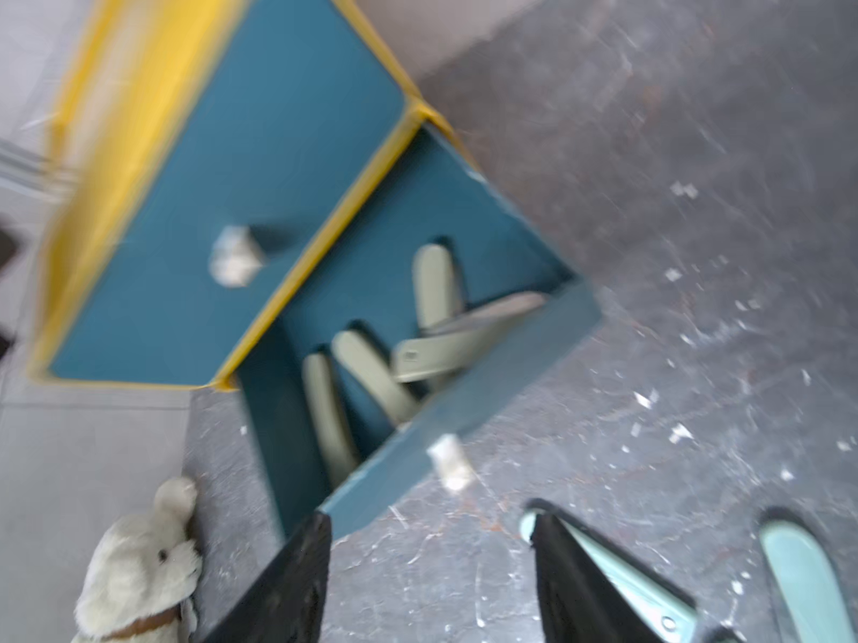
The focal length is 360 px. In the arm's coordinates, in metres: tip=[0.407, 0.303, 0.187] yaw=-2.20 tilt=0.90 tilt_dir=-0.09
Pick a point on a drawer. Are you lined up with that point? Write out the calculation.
Drawer: at (431, 202)
Where the gripper would land if it went straight down: (583, 472)
Offset right in the picture ≈ -0.057 m
Offset up in the picture ≈ 0.155 m
Picture right, in the arm's axes = (cos(yaw), sin(yaw)) = (cos(-2.20), sin(-2.20)) = (-0.589, -0.808)
Picture up, in the arm's axes = (-sin(yaw), cos(yaw)) = (0.808, -0.589)
Move = offset right × picture right + offset up × picture up = -0.057 × (-0.589, -0.808) + 0.155 × (0.808, -0.589) = (0.159, -0.045) m
New position = tip + move = (0.407, 0.303) + (0.159, -0.045) = (0.566, 0.258) m
Length of the move = √(0.159² + (-0.045)²) = 0.165 m
Lined up (within 0.02 m)? 0.165 ≥ 0.02, so no
